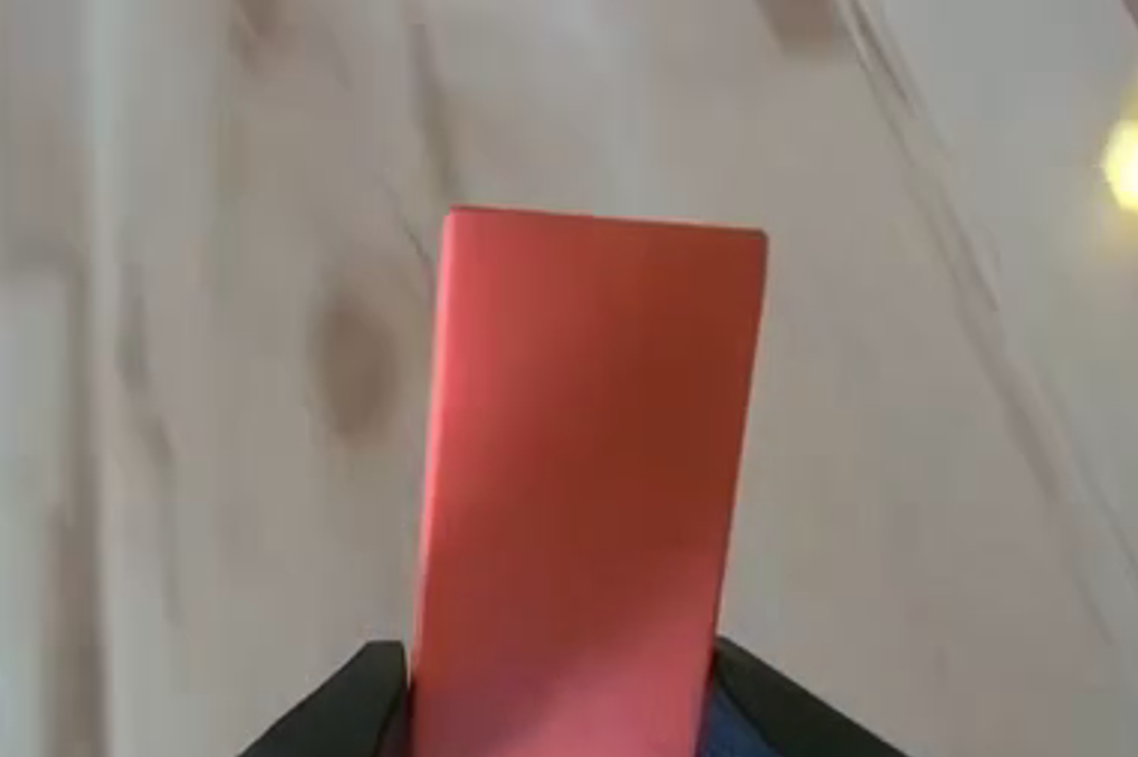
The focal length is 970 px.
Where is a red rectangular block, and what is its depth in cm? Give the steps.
Location: (600, 309)
Edges: (426, 510), (724, 535)
Apparent size = √((724 - 426)² + (535 - 510)²) = 299 px
Real size ≈ 2.7 cm
Distance = focal length × real size / apparent size = 970 × 2.7 / 299 = 8.8 cm
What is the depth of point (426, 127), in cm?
22.1
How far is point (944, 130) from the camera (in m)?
0.181
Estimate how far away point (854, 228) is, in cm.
18.0
